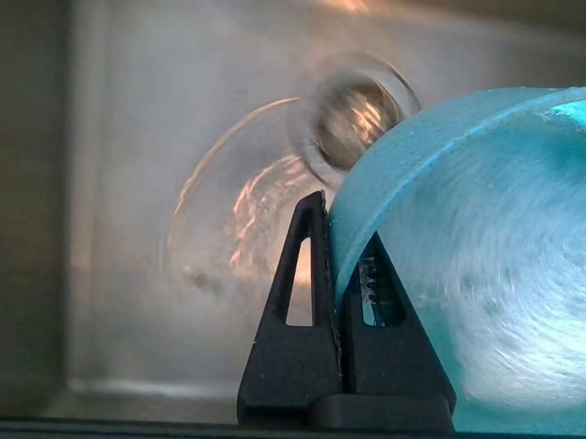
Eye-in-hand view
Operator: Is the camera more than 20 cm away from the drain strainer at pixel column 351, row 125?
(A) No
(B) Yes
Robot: B
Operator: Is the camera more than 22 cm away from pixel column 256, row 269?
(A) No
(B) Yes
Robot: B
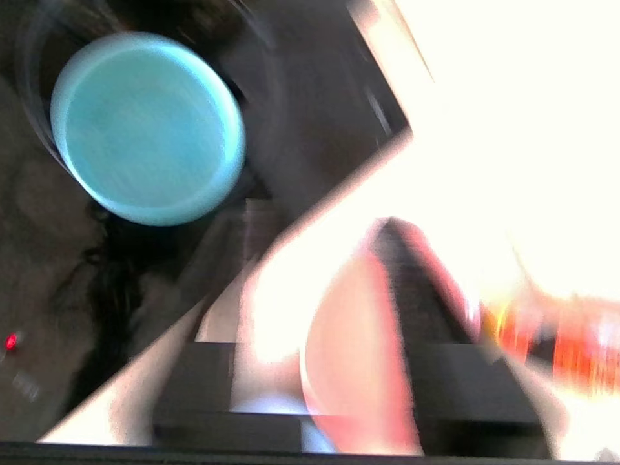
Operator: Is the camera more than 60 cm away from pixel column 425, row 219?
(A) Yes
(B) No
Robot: B
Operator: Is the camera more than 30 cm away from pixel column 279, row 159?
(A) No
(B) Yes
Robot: B
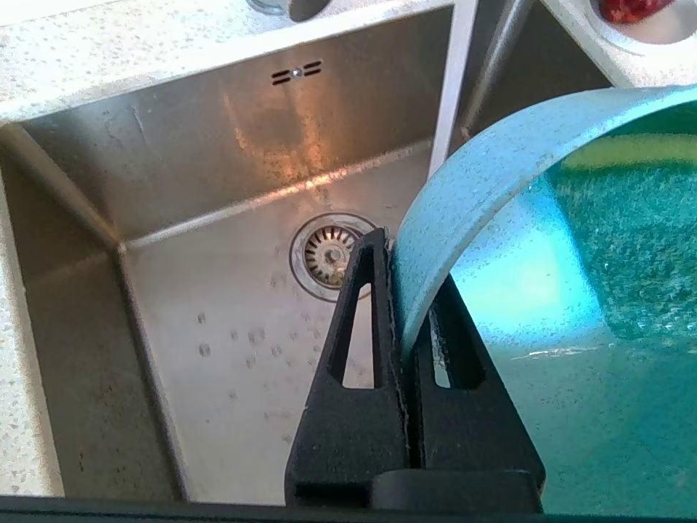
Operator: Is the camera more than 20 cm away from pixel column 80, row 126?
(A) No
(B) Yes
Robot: B
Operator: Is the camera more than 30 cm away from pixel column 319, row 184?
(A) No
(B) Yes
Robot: B
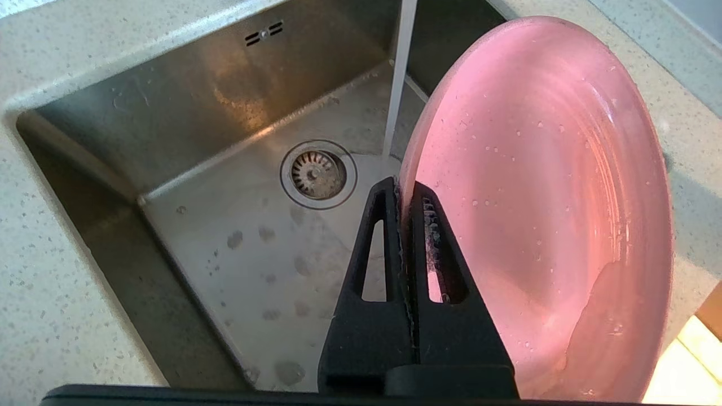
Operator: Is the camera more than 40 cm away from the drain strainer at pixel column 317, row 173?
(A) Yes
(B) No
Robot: A
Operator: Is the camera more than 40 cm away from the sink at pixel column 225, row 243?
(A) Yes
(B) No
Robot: A
